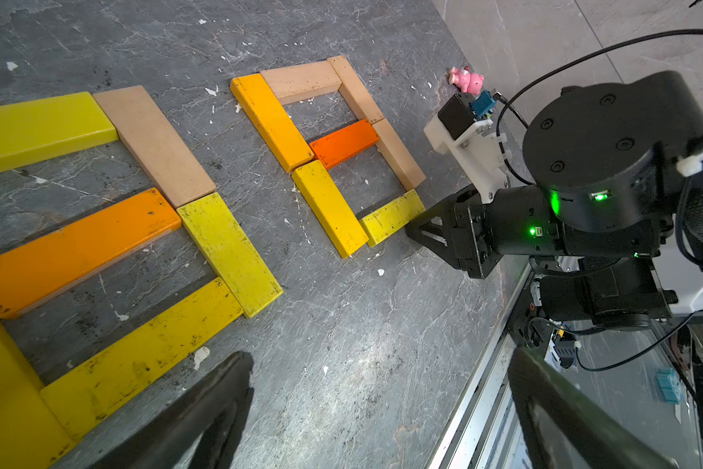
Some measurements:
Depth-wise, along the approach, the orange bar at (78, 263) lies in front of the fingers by 2.5 inches.
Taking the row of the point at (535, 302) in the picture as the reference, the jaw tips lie below it.
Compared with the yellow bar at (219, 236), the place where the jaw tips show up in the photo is lower.
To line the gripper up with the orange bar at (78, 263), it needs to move 6.8 inches to the left.
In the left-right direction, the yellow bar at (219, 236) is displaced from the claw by 4.7 inches to the left.
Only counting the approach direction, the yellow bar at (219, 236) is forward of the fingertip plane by 4.2 inches.
